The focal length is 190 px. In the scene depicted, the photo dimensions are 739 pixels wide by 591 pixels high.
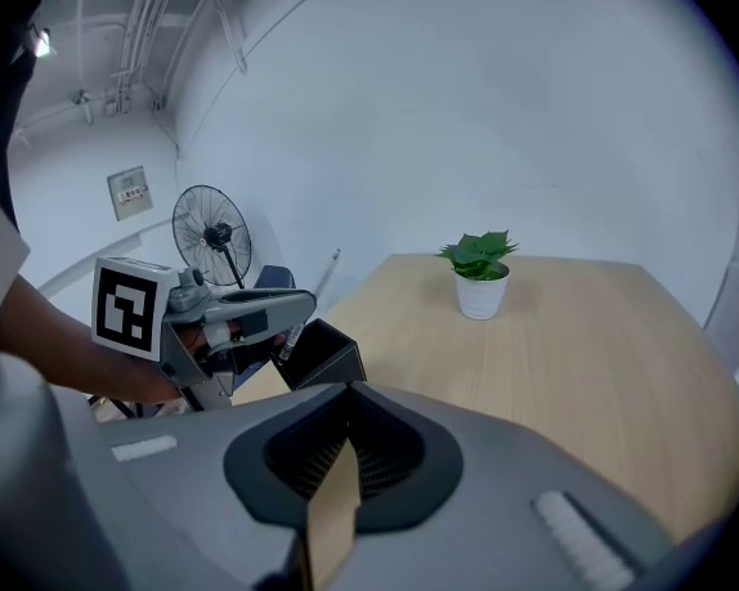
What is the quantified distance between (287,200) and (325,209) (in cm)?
28.9

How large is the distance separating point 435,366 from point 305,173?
1018 millimetres

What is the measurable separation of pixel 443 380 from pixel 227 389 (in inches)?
11.36

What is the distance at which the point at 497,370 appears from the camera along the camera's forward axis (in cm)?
27.8

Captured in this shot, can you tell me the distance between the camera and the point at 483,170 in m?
0.54

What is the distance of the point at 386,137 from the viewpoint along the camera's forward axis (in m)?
0.62

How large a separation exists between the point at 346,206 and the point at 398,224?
264 mm

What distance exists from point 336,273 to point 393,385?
2.848 feet

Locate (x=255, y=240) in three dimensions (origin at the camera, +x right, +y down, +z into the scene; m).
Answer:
(-0.894, -0.439, 1.347)

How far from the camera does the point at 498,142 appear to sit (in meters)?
0.47

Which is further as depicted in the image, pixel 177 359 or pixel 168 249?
pixel 168 249

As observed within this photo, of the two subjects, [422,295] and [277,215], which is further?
[277,215]

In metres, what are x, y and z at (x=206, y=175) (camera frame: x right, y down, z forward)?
(-1.559, -1.176, 1.322)

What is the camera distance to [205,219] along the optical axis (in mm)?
1156

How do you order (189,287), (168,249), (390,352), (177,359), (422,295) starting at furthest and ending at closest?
(168,249)
(422,295)
(390,352)
(189,287)
(177,359)

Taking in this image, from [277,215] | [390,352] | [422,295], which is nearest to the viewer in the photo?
[390,352]

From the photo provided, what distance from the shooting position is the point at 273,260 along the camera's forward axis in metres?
1.35

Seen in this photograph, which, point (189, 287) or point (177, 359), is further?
point (189, 287)

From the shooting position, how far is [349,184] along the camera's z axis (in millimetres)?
793

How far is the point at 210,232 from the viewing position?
1.19 metres

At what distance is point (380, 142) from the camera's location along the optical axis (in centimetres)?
64.1

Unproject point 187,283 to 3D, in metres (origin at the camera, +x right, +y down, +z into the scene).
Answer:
(-0.157, -0.009, 0.127)

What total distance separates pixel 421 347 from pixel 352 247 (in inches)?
27.87
